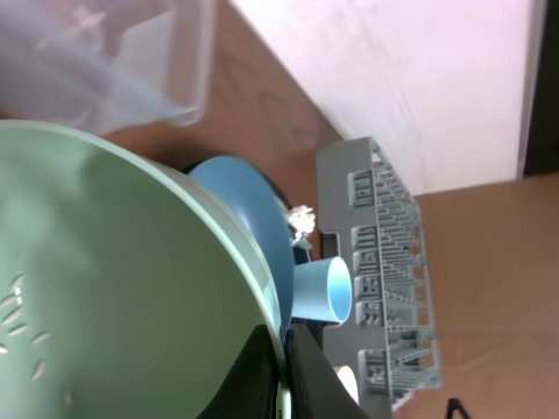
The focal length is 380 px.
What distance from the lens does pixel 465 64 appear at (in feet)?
2.037

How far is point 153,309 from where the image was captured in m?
0.125

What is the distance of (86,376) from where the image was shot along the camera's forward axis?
0.411 ft

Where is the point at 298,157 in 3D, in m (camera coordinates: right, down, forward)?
(0.031, -0.084, 0.616)

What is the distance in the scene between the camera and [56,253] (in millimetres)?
121

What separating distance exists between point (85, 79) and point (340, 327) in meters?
0.498

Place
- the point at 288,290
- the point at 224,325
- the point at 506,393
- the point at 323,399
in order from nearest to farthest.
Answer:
1. the point at 323,399
2. the point at 224,325
3. the point at 288,290
4. the point at 506,393

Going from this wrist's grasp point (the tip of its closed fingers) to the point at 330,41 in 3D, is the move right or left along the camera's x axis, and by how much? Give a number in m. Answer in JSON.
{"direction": "right", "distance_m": 0.077}

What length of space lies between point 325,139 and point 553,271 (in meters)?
0.714

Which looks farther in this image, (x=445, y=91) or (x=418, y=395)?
(x=418, y=395)

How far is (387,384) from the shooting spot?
20.83 inches

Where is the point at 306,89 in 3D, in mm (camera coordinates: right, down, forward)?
(49, -216, 677)

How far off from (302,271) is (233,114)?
0.208 meters

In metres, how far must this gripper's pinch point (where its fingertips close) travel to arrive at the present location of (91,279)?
0.070

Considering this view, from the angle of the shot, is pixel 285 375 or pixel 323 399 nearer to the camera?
pixel 323 399

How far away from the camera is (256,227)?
41.8cm

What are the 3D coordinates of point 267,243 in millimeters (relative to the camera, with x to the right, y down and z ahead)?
(-14, 38, 424)

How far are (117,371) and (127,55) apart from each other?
24.8 centimetres

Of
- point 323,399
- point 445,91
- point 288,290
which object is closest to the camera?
point 323,399

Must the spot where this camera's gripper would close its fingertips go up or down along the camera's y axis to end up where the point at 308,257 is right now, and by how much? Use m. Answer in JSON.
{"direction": "down", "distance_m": 0.033}

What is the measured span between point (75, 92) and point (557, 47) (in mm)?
720

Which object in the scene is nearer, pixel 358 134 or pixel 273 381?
pixel 273 381

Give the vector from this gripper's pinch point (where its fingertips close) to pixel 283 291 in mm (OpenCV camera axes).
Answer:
(5, 57, 323)

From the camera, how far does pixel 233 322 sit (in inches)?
4.50

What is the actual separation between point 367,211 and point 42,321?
1.784 ft

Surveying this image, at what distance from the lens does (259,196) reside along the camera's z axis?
0.405 meters

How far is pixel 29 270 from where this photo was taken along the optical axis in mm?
117
